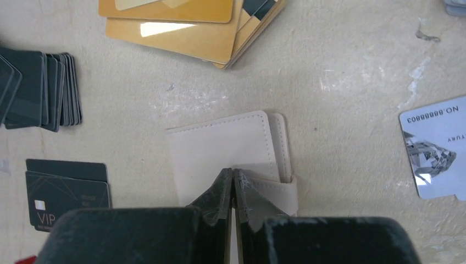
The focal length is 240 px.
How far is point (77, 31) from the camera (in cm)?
17.4
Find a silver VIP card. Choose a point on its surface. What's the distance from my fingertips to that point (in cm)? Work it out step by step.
Where the fingertips would meet: at (234, 177), depth ≈ 14.8 cm
Silver VIP card: at (432, 123), depth ≈ 13.3 cm
Ahead = object depth - fingertip depth = 13.3 - 14.8 = -1.5 cm
Right of the fingertips ≈ 11.2 cm
Down from the fingertips ≈ -3.3 cm
Straight-line distance = sqrt(ahead^2 + right^2 + down^2) = sqrt((-1.5)^2 + 11.2^2 + (-3.3)^2) = 11.8 cm
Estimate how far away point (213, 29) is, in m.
0.132
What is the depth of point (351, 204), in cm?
15.2
